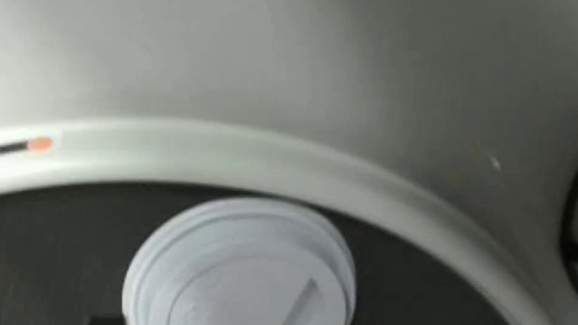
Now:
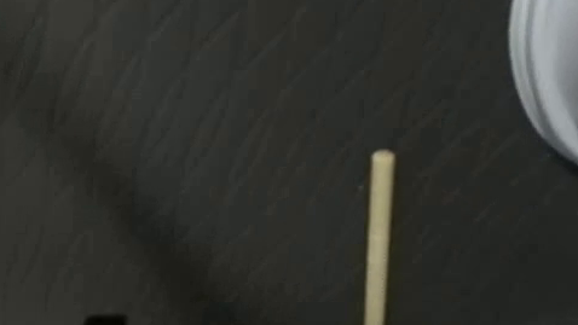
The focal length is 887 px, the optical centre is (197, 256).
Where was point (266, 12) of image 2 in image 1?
out of view
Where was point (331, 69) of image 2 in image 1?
out of view
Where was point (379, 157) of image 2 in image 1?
out of view
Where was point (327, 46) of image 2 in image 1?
[25, 324]
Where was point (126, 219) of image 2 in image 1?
out of view
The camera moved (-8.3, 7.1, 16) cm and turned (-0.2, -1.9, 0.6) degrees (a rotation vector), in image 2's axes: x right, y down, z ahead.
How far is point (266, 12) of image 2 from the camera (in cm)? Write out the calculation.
Same point in image 1: out of view, so can't triangulate
Depth by eye ≈ 18.4 cm
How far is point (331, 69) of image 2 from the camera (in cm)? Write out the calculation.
Same point in image 1: out of view, so can't triangulate
Depth by eye ≈ 19.3 cm
